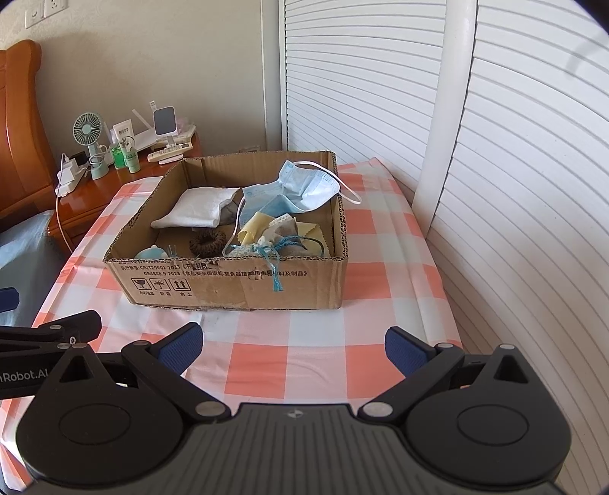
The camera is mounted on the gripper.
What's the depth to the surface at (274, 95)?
93.7 cm or so.
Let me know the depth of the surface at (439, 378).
6.6 cm from the camera.
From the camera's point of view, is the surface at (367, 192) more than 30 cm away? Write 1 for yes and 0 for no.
1
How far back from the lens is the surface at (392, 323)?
The depth is 28.1 cm.
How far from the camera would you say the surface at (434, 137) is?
I'd estimate 34.6 cm.
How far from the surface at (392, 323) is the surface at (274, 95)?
Approximately 96.5 cm.
